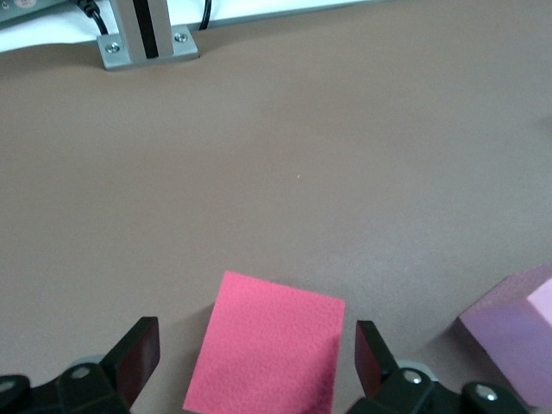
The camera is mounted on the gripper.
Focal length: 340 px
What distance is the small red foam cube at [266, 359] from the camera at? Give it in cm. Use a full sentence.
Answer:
Looking through the camera, the small red foam cube at [266, 359] is about 14 cm away.
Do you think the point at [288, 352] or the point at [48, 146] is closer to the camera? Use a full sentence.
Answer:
When the point at [288, 352] and the point at [48, 146] are compared by distance to the camera, the closer is the point at [288, 352].
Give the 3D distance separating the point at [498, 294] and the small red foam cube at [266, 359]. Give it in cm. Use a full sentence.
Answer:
The actual distance between the point at [498, 294] and the small red foam cube at [266, 359] is close to 16 cm.
